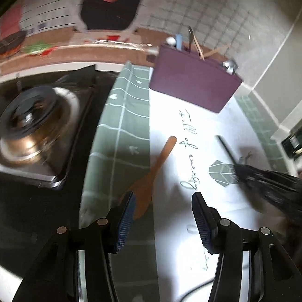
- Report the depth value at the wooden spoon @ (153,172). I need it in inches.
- The depth is 7.2 inches.
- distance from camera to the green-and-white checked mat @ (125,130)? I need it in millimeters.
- Looks like 200 millimeters.
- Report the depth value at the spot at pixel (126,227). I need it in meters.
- The spot at pixel (126,227) sits about 0.084 meters away.
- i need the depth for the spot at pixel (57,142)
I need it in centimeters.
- That's 16.4 centimeters.
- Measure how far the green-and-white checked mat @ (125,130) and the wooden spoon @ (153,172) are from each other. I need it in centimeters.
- 7.1 centimeters or so.
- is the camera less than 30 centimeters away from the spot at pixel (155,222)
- yes
